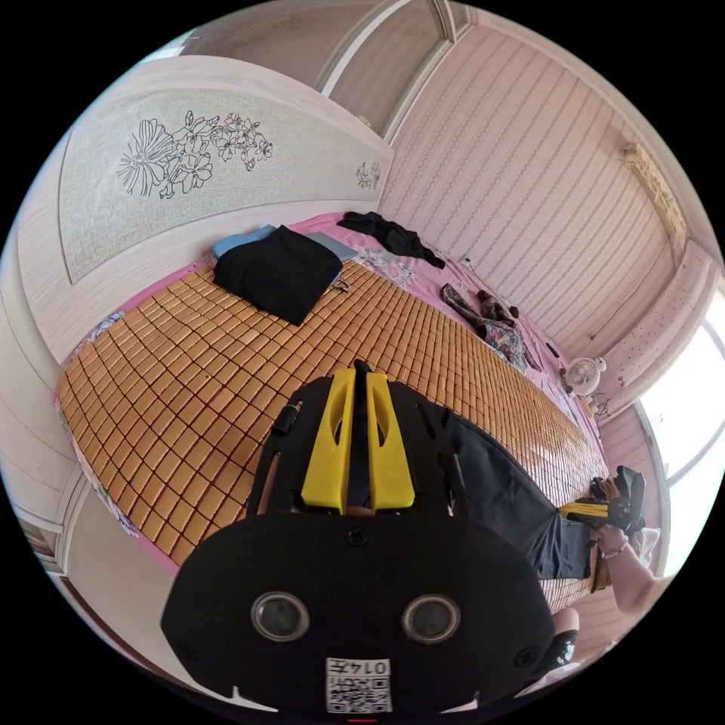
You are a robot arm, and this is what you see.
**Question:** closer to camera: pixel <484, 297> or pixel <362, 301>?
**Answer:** pixel <362, 301>

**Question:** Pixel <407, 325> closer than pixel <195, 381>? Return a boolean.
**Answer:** false

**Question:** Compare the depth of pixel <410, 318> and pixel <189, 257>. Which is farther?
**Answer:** pixel <410, 318>

